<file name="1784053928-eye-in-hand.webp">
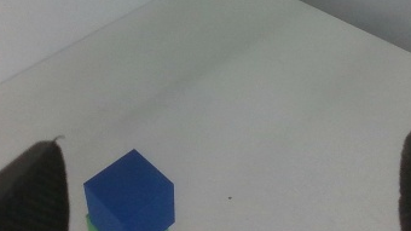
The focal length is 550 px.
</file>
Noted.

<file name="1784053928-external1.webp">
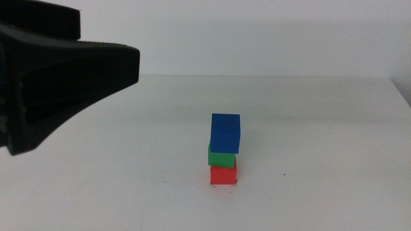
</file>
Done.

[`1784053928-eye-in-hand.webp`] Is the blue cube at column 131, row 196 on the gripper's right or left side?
left
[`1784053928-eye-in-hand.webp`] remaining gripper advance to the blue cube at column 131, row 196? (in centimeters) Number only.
25
